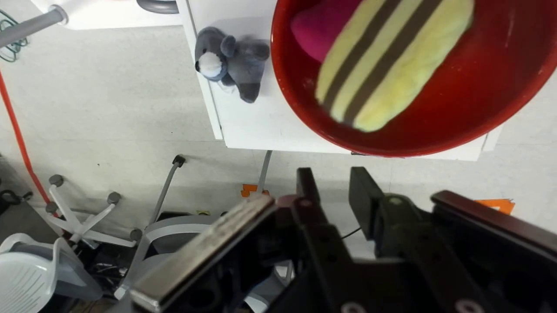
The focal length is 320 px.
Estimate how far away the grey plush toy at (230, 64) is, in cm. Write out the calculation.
Physical size ~ 5.5 cm
Opposite edges: (195, 54), (262, 74)
Size in the image = sqrt((262 - 195)**2 + (74 - 54)**2) = 70 px
Distance = focal length * physical size / size in the image = 320 * 5.5 / 70 = 25.1 cm
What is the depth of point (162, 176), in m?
1.696
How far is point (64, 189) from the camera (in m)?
1.993
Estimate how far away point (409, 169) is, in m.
1.295
